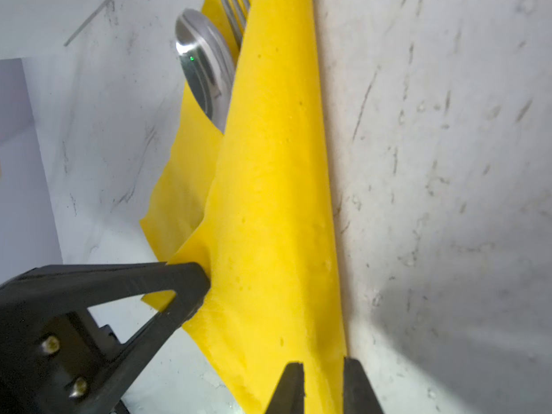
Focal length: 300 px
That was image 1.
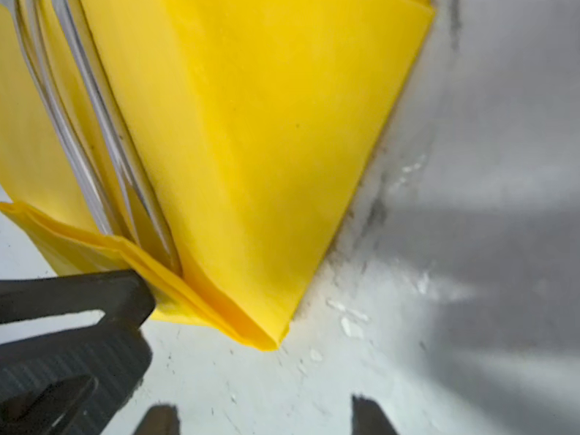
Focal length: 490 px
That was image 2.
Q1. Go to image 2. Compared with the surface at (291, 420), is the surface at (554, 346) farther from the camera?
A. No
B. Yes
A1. A

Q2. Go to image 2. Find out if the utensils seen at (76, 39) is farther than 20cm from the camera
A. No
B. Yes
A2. A

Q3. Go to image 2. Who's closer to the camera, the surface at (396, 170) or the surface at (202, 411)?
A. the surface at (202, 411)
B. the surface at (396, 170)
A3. B

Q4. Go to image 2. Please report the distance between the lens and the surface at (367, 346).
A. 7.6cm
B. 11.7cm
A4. B

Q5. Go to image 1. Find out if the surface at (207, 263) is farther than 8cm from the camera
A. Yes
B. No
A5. A

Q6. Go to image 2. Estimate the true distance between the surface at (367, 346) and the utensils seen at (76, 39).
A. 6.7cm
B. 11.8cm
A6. B

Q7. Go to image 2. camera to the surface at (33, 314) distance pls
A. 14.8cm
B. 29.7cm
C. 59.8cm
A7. A

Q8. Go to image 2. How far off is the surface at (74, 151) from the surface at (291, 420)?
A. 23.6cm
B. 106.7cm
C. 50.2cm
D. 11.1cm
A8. D

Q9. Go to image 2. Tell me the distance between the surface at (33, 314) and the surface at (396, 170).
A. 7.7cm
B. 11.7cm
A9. B

